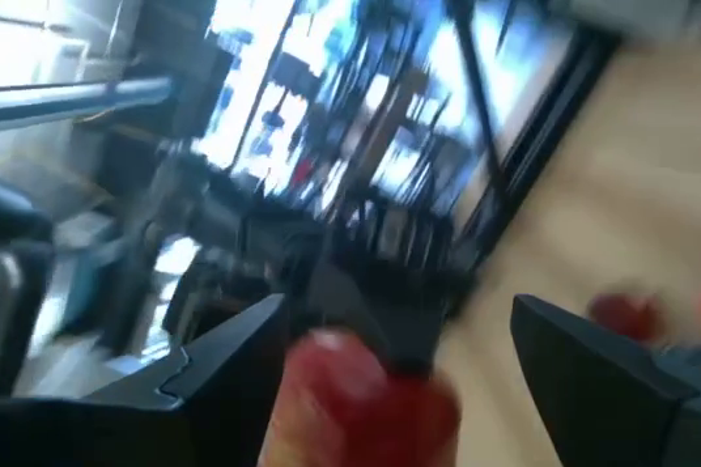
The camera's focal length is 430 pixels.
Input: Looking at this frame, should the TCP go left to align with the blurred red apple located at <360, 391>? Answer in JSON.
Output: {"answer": true}
